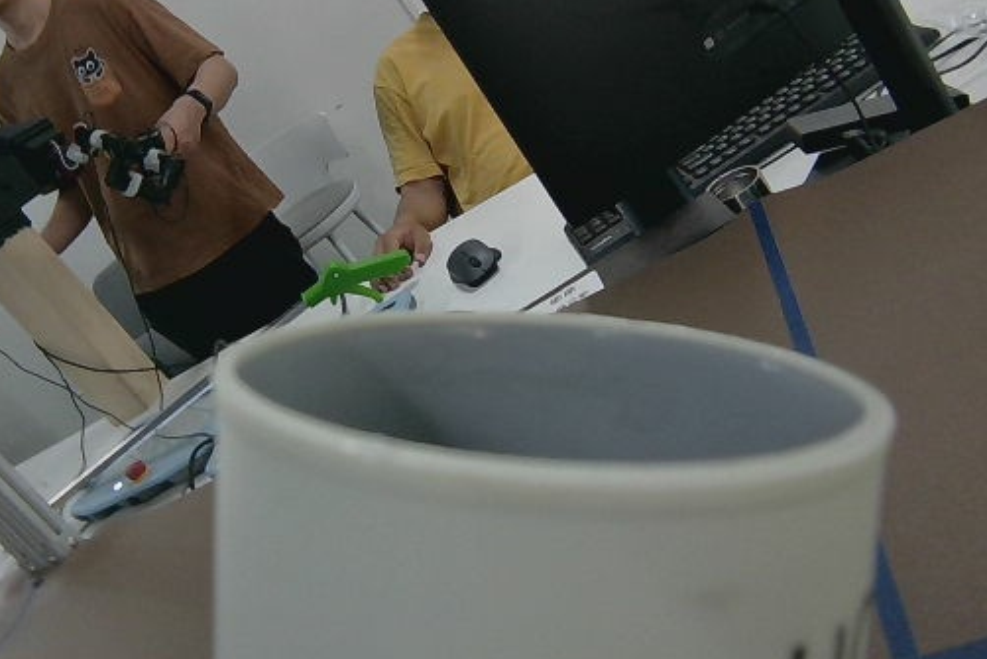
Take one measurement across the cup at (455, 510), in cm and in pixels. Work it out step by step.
Real size ≈ 7.7 cm
Opposite edges: (219, 510), (877, 510)
Apparent size = 877 - 219 = 658 px
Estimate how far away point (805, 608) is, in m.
0.096
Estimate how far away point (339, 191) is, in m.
2.510
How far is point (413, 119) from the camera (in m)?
1.748
